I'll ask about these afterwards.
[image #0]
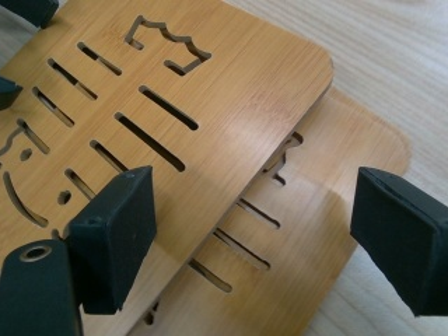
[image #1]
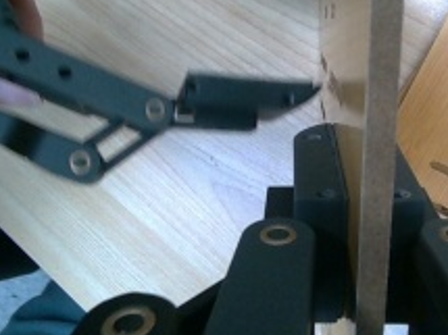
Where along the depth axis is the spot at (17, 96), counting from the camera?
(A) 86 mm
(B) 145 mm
B
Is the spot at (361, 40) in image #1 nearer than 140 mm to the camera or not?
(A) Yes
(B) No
A
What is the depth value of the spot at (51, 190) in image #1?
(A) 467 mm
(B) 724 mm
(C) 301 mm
C
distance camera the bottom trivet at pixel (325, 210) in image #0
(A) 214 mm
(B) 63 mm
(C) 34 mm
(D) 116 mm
D
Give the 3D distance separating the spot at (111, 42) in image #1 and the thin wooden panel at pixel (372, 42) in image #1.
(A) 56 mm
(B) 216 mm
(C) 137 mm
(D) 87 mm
B
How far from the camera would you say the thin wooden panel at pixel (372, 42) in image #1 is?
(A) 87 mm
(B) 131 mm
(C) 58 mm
C
